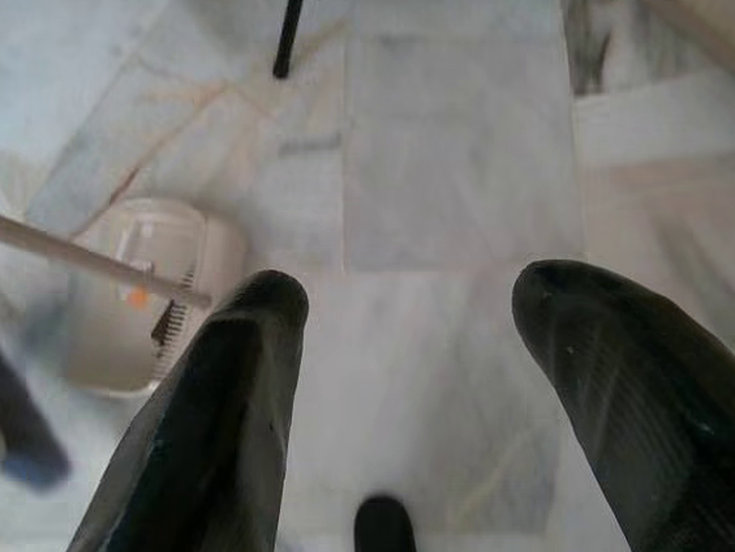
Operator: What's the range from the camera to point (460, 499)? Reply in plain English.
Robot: Measured from the camera, point (460, 499) is 65.1 cm away.
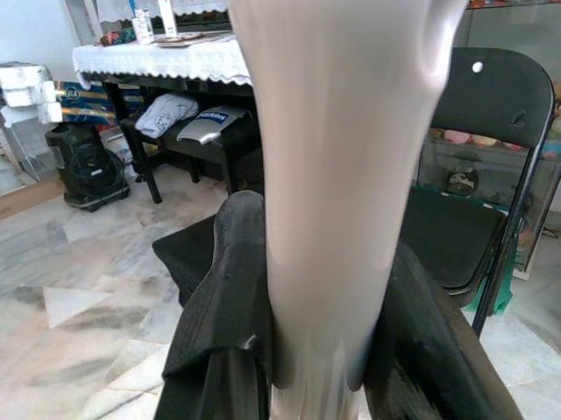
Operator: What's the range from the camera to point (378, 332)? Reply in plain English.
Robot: Measured from the camera, point (378, 332) is 6.6 cm away.
